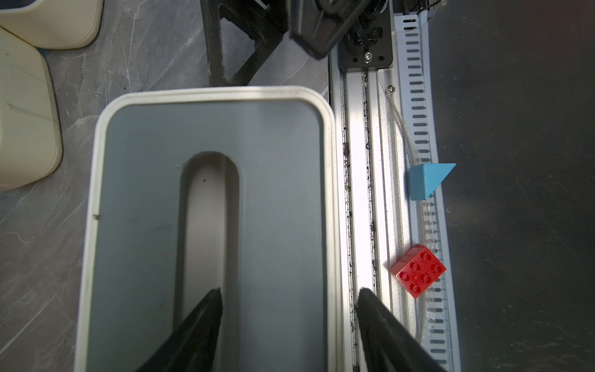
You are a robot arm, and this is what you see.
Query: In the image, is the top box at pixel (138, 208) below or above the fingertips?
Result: The top box at pixel (138, 208) appears above the fingertips in the image.
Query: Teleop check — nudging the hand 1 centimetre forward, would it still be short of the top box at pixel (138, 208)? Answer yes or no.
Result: Yes.
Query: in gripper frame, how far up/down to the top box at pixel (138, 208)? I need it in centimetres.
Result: The gripper should go 3.2 centimetres up.
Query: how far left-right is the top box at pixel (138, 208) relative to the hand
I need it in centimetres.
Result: 7.3 centimetres left, more or less.
